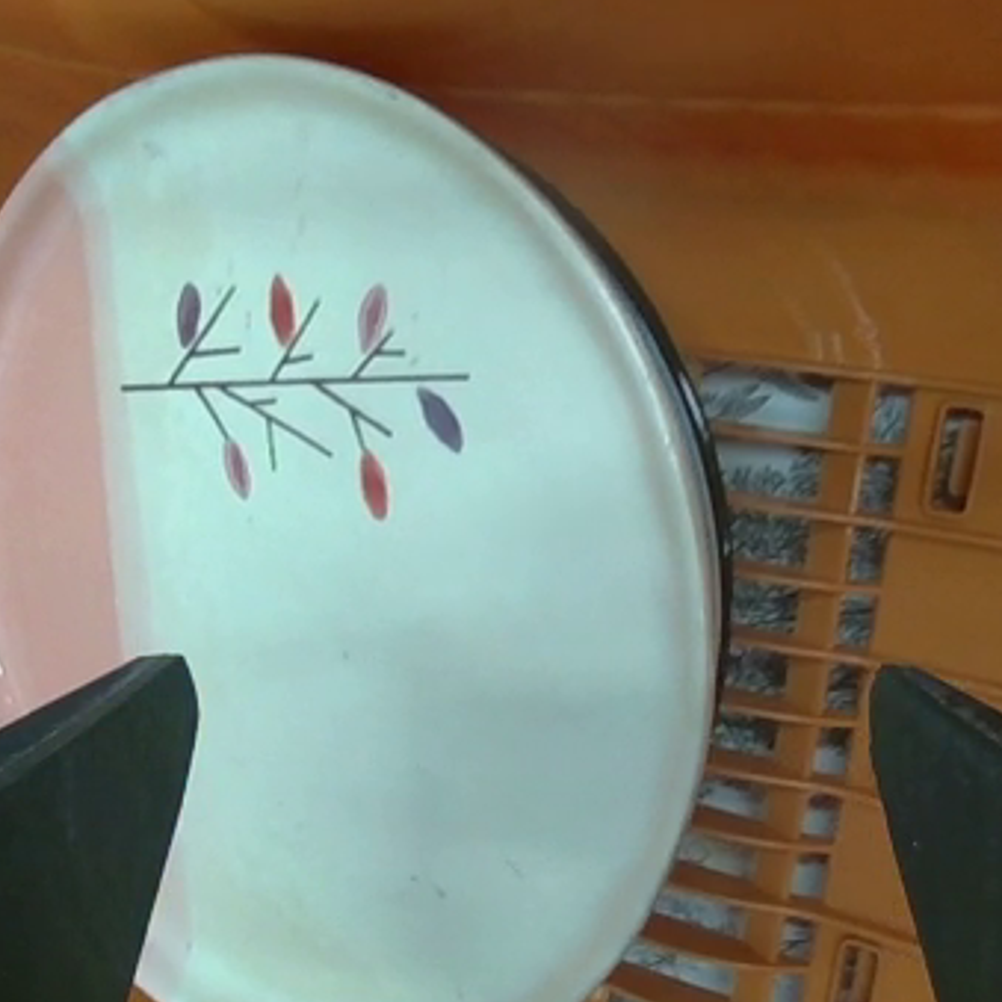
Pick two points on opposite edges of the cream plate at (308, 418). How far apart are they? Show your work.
Physical size ≈ 19.9 cm
Edges: (74, 123), (596, 982)
Apparent size = √((596 − 74)² + (982 − 123)²) = 1005 px
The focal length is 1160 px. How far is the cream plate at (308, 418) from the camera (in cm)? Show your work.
Distance from the camera = focal length × physical size / apparent size = 1160 × 19.9 / 1005 = 23.0 cm
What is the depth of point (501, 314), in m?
0.198
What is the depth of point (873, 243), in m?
0.249
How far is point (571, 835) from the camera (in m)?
0.206
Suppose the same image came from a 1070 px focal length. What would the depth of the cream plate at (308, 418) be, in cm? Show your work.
Distance from the camera = focal length × physical size / apparent size = 1070 × 19.9 / 1005 = 21.2 cm
